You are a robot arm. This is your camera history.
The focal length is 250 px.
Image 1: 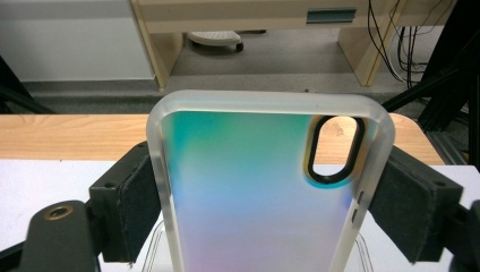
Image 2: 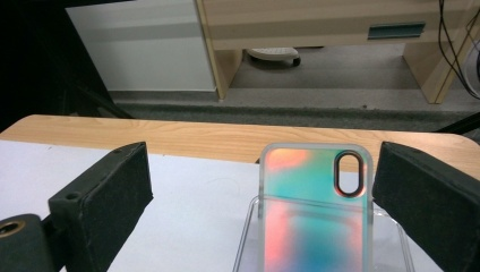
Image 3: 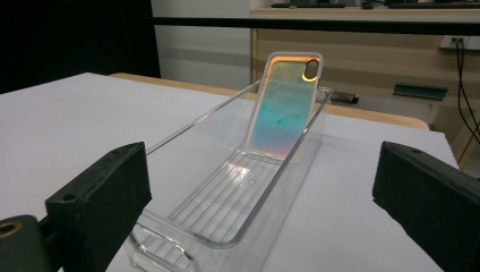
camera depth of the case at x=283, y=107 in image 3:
1.0 feet
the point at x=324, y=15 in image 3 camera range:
4.1 feet
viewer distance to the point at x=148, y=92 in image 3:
1.7 feet
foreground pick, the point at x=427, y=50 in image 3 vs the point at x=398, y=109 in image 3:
The point at x=427, y=50 in image 3
